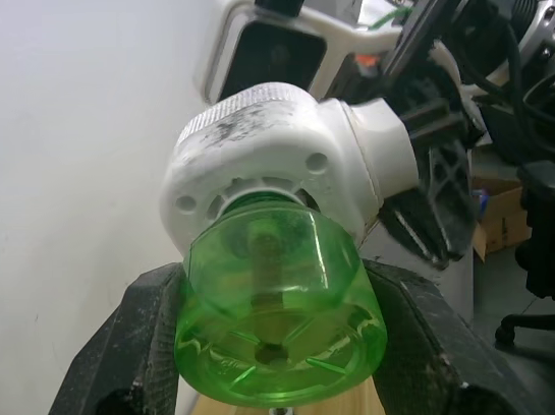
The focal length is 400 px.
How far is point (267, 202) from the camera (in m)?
0.09
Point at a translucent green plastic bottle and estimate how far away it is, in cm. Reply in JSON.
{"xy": [281, 325], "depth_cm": 7.5}
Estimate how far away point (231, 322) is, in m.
0.07
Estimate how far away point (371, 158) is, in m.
0.10
